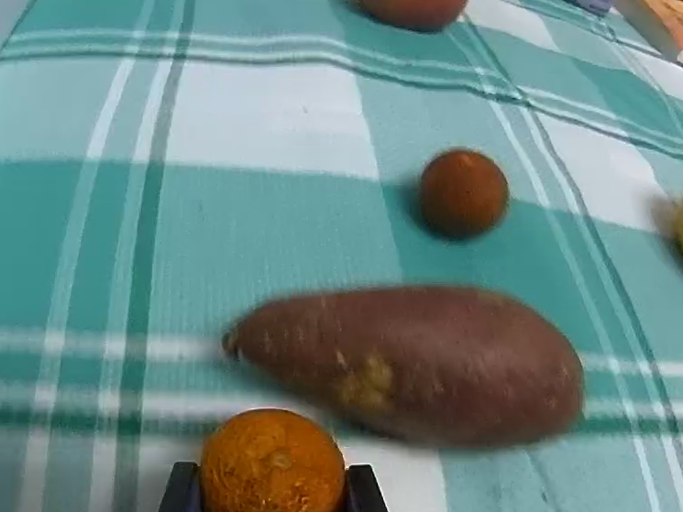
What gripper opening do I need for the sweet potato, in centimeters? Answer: 3.5 cm
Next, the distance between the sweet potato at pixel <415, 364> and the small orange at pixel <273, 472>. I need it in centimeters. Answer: 3.9 cm
